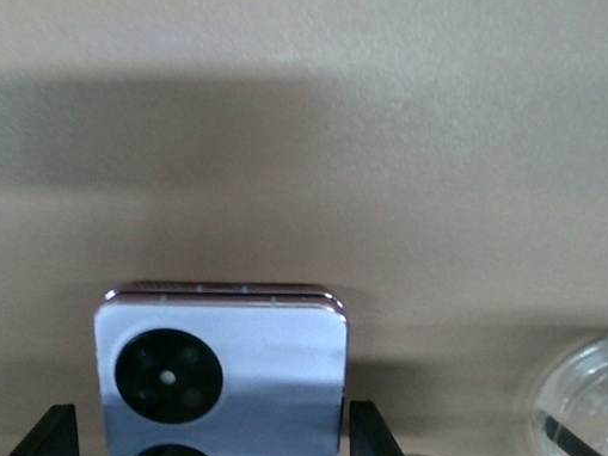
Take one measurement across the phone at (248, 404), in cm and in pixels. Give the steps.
Real size ≈ 7.1 cm
Opposite edges: (103, 404), (341, 404)
Size in the image = 341 - 103 = 238 px
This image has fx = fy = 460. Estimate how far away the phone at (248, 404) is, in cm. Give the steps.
Distance = focal length * real size / size in the image = 460 * 7.1 / 238 = 13.7 cm
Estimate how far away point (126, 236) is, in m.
0.138
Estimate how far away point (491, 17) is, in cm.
11.7
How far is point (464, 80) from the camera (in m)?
0.121
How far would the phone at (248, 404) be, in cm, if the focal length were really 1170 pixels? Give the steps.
Distance = focal length * real size / size in the image = 1170 * 7.1 / 238 = 34.9 cm
